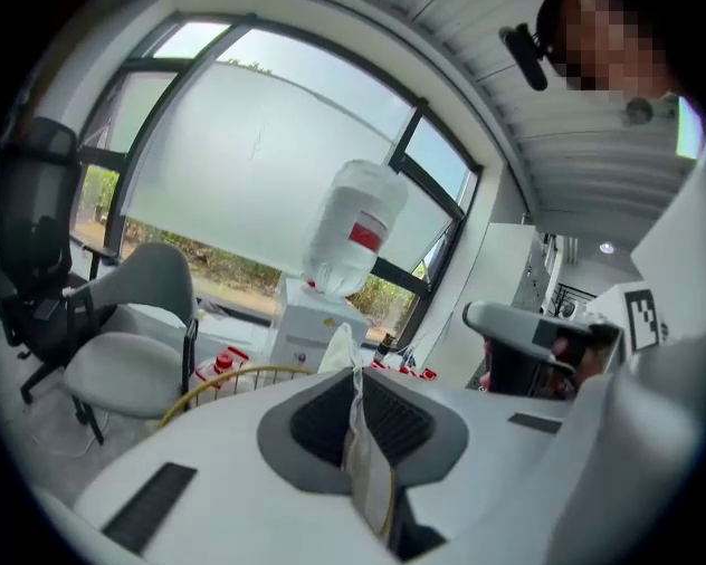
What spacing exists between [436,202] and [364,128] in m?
0.833

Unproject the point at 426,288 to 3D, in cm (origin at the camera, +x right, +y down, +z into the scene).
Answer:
(66.5, 5.5, 145.9)

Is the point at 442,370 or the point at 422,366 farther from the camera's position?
the point at 422,366

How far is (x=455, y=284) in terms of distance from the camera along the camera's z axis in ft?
4.282

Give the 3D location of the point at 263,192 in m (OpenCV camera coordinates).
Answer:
(-0.552, -0.556, 0.896)

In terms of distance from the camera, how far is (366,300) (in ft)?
4.755

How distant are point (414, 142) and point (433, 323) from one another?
5.091ft

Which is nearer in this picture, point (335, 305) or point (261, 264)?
point (335, 305)

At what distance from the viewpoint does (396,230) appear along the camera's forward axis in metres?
1.266

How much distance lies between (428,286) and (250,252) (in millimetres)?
1441

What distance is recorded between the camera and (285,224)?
0.999 metres

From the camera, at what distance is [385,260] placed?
1221 millimetres

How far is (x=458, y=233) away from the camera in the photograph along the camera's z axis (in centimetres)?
139.3

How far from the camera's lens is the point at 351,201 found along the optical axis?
1.553 ft

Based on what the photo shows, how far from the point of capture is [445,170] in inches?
51.00

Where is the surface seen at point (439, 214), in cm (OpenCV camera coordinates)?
(78.2, -61.4, 137.1)

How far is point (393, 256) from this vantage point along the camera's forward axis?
4.356ft

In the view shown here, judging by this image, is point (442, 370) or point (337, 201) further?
point (442, 370)

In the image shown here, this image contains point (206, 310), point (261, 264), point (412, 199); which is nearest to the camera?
point (206, 310)

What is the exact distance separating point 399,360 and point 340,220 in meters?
1.317

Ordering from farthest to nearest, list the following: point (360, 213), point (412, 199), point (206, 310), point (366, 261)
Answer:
point (412, 199)
point (206, 310)
point (366, 261)
point (360, 213)

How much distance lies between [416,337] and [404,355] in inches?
7.70

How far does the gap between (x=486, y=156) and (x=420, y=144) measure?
738 mm
